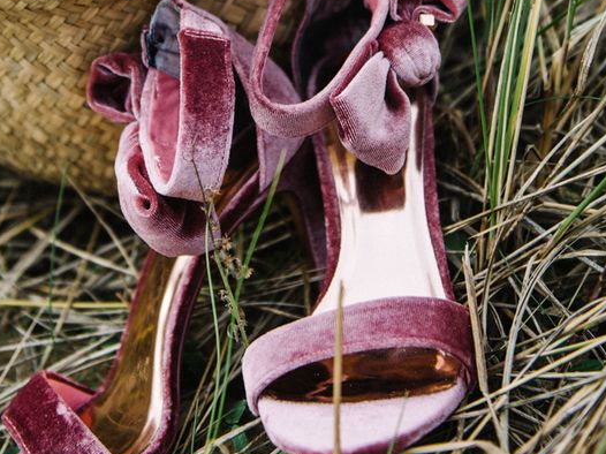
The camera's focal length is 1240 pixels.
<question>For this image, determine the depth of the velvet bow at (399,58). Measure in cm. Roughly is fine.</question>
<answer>around 48 cm</answer>
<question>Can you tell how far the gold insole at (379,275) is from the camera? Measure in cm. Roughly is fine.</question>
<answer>around 50 cm</answer>
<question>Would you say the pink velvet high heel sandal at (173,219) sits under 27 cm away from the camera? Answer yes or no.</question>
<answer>no</answer>
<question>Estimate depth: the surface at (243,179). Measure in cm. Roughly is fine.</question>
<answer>around 52 cm</answer>
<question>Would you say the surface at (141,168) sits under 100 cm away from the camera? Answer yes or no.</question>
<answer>yes</answer>
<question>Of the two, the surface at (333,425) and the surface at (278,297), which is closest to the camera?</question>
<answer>the surface at (333,425)</answer>
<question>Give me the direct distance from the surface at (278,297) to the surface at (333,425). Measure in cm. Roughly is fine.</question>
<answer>around 11 cm</answer>
